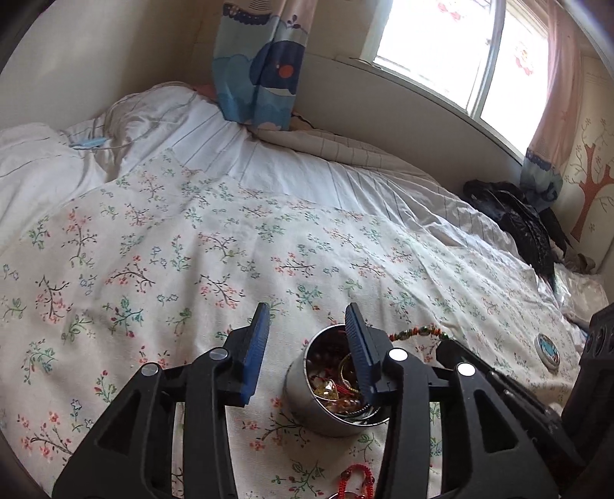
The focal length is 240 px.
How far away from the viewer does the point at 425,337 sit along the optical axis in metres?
0.256

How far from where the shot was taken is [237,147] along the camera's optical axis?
23.93 inches

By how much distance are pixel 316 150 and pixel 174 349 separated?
74.7cm

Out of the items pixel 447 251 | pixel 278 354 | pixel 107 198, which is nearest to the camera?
pixel 278 354

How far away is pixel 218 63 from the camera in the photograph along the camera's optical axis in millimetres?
594

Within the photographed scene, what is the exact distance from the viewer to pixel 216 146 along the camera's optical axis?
1.843 ft

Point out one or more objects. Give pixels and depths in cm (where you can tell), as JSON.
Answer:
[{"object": "round metal tin", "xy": [307, 407], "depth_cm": 15.0}, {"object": "black jacket", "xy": [529, 227]}, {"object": "red bracelet", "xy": [356, 476]}]

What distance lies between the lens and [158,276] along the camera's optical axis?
0.226 metres

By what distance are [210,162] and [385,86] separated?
31.88 inches

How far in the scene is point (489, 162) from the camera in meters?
0.917

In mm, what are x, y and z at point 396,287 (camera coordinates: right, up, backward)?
(132, -54, -318)

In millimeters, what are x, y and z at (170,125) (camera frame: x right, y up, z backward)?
(-329, 306, -454)

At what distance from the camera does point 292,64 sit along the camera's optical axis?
26.31 inches

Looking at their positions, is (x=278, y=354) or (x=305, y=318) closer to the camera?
(x=278, y=354)

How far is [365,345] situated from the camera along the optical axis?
0.287ft

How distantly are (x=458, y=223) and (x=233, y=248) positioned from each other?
726 mm

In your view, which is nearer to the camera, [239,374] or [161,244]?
[239,374]

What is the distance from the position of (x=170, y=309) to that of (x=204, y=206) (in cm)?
21.2
